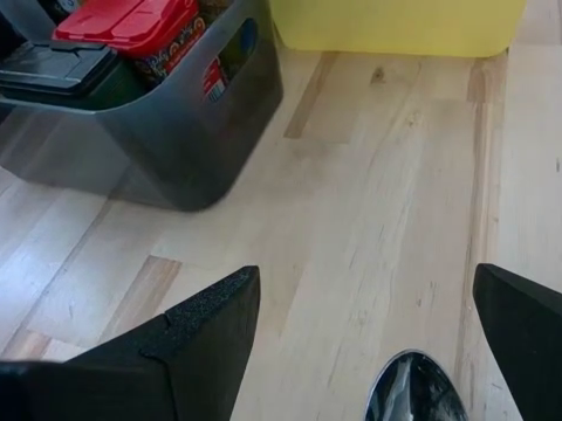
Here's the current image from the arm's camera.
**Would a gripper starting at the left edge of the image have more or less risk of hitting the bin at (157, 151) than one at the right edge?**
More.

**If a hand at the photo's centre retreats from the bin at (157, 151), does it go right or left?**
Right.

